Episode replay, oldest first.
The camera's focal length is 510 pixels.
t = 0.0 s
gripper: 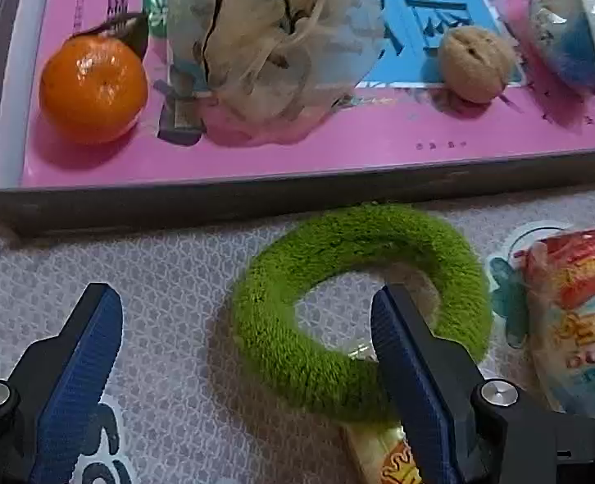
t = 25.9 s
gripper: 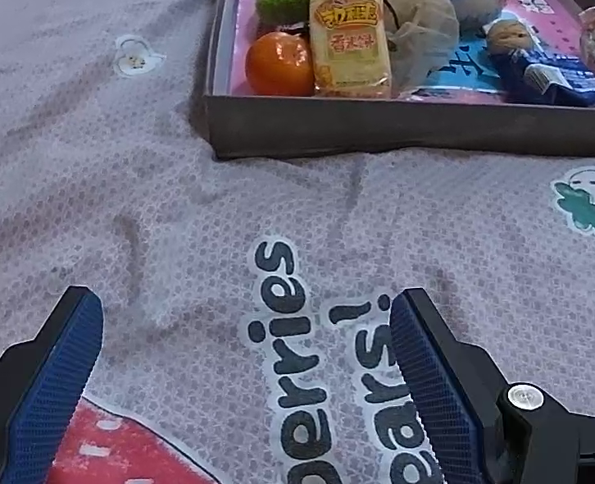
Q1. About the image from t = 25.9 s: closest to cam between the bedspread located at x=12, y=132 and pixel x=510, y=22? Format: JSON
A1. {"result": "bedspread located at x=12, y=132"}

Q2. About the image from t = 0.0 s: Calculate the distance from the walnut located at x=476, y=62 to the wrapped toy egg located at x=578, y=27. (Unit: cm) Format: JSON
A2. {"result_cm": 5.7}

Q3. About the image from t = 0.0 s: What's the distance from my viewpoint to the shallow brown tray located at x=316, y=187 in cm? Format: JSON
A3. {"result_cm": 16.1}

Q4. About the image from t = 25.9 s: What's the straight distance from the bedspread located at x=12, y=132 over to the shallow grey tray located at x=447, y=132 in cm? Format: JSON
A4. {"result_cm": 22.4}

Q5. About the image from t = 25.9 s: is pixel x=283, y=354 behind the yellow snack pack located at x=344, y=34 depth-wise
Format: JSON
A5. {"result": false}

